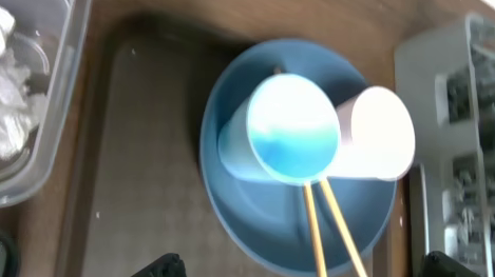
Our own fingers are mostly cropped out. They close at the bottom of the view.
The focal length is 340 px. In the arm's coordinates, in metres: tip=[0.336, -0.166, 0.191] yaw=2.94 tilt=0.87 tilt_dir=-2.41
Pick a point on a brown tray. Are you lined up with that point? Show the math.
Brown tray: at (139, 214)
Going straight down, the gripper lands at: (144, 239)
Offset right in the picture ≈ -0.005 m
Offset up in the picture ≈ 0.018 m
Picture right, in the arm's axes = (cos(yaw), sin(yaw)) = (cos(2.94), sin(2.94)) = (-0.980, 0.200)
Picture up, in the arm's axes = (-sin(yaw), cos(yaw)) = (-0.200, -0.980)
Move = offset right × picture right + offset up × picture up = -0.005 × (-0.980, 0.200) + 0.018 × (-0.200, -0.980) = (0.001, -0.019) m
Target = tip + move = (0.336, -0.166) + (0.001, -0.019) = (0.337, -0.185) m
Distance to move = √(0.001² + (-0.019)²) = 0.019 m
Lined up (within 0.02 m)? 0.019 < 0.02, so yes
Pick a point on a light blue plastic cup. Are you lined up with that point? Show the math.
Light blue plastic cup: at (280, 134)
Going straight down, the gripper lands at: (144, 239)
Offset right in the picture ≈ 0.091 m
Offset up in the picture ≈ 0.086 m
Picture right, in the arm's axes = (cos(yaw), sin(yaw)) = (cos(2.94), sin(2.94)) = (-0.980, 0.200)
Picture up, in the arm's axes = (-sin(yaw), cos(yaw)) = (-0.200, -0.980)
Move = offset right × picture right + offset up × picture up = 0.091 × (-0.980, 0.200) + 0.086 × (-0.200, -0.980) = (-0.106, -0.066) m
Target = tip + move = (0.336, -0.166) + (-0.106, -0.066) = (0.230, -0.232) m
Distance to move = √((-0.106)² + (-0.066)²) = 0.125 m
Lined up (within 0.02 m)? 0.125 ≥ 0.02, so no
